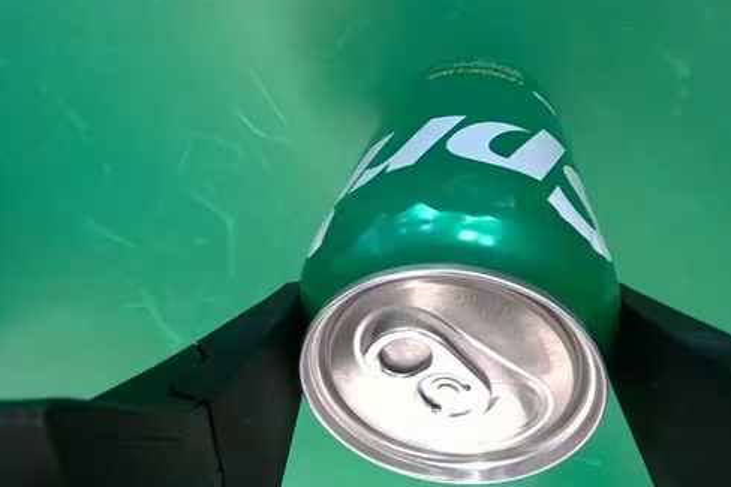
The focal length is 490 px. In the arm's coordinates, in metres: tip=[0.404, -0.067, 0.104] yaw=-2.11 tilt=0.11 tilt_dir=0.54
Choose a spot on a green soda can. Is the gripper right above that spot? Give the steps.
Green soda can: pixel (451, 218)
Going straight down, the gripper lands at: (455, 305)
Gap right in the picture: about -0.001 m
Gap up in the picture: about 0.029 m
Picture right, in the arm's axes = (cos(yaw), sin(yaw)) = (cos(-2.11), sin(-2.11)) = (-0.513, -0.858)
Picture up, in the arm's axes = (-sin(yaw), cos(yaw)) = (0.858, -0.513)
Move = gap right * picture right + gap up * picture up = -0.001 * (-0.513, -0.858) + 0.029 * (0.858, -0.513) = (0.025, -0.014) m
Target = tip + move = (0.404, -0.067) + (0.025, -0.014) = (0.429, -0.081) m
Distance to move = sqrt(0.025^2 + (-0.014)^2) = 0.029 m
Lined up (within 0.02 m)? 0.029 >= 0.02, so no
